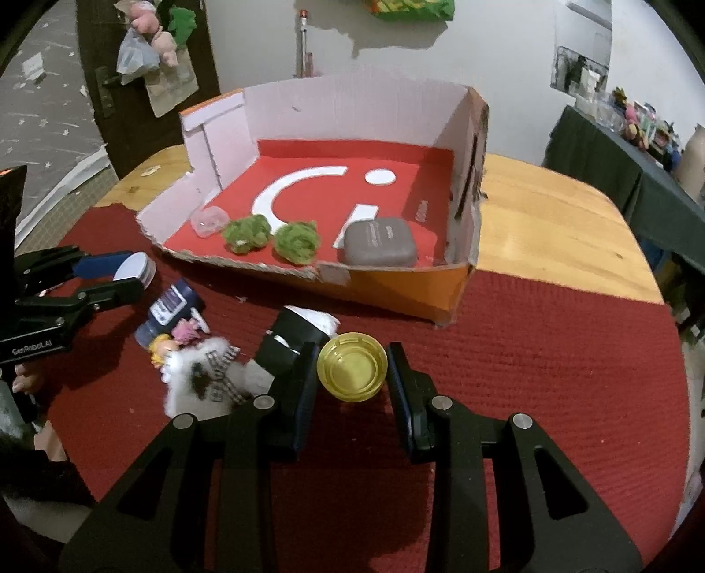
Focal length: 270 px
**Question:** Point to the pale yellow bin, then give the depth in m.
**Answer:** Not visible

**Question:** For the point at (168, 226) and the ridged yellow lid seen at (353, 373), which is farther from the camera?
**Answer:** The point at (168, 226)

